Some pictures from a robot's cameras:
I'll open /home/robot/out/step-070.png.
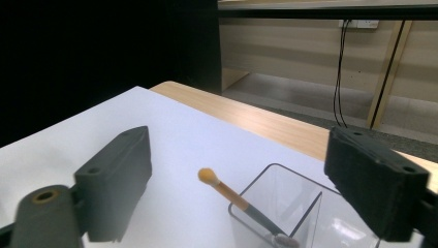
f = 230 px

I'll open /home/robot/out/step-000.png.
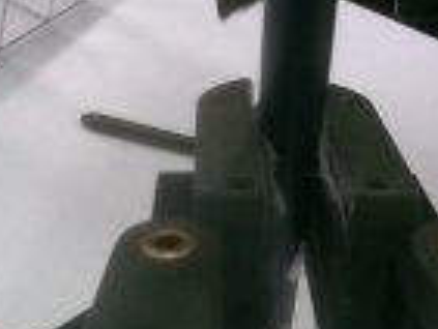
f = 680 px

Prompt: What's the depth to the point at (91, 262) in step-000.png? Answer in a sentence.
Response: The point at (91, 262) in step-000.png appears at a camera distance of 236 mm.

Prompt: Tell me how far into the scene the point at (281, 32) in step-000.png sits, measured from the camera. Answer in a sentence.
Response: The picture puts the point at (281, 32) in step-000.png at a depth of 66 mm.

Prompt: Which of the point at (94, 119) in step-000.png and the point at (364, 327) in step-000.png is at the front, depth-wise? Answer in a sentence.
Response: Measured from the camera, the closer of the point at (94, 119) in step-000.png and the point at (364, 327) in step-000.png is the point at (364, 327) in step-000.png.

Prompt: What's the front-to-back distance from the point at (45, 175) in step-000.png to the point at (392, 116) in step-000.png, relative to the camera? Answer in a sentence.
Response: Relative to the camera, the point at (392, 116) in step-000.png is deeper than the point at (45, 175) in step-000.png by 115 mm.

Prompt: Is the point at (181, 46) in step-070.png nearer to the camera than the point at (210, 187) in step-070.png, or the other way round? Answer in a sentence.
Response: Looking at the point at (210, 187) in step-070.png and the point at (181, 46) in step-070.png, what sits nearer the lens is the point at (210, 187) in step-070.png.

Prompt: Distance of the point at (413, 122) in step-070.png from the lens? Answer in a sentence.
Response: The distance between the lens and the point at (413, 122) in step-070.png is 1299 mm.

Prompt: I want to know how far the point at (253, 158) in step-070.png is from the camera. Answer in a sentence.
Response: From where the picture was taken, the point at (253, 158) in step-070.png is about 339 mm away.

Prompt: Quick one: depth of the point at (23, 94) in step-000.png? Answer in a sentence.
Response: The point at (23, 94) in step-000.png sits 291 mm from the camera.

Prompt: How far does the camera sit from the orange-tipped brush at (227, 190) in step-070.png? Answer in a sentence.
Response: Relative to the camera, the orange-tipped brush at (227, 190) in step-070.png sits at a depth of 151 mm.

